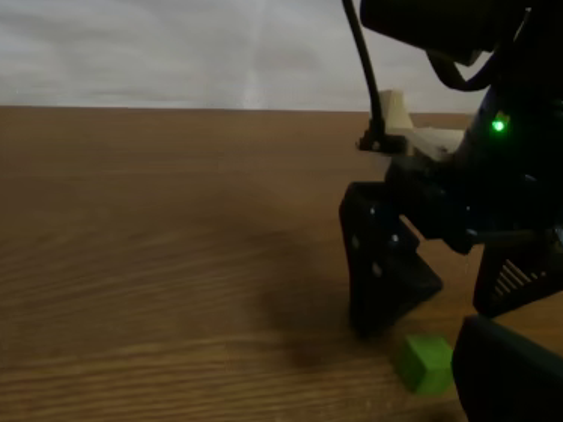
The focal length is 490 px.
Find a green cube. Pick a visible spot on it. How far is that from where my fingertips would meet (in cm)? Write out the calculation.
Where the fingertips would meet: pixel (214, 344), depth ≈ 9.6 cm
Green cube: pixel (426, 362), depth ≈ 31.0 cm
Ahead = object depth - fingertip depth = 31.0 - 9.6 = 21.4 cm
Right of the fingertips ≈ 13.6 cm
Down from the fingertips ≈ 9.1 cm
Total distance = √(ahead² + right² + down²) = √(21.4² + 13.6² + 9.1²) = 26.9 cm
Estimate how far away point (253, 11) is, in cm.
62.7
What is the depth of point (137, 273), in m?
0.38
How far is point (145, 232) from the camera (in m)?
0.42
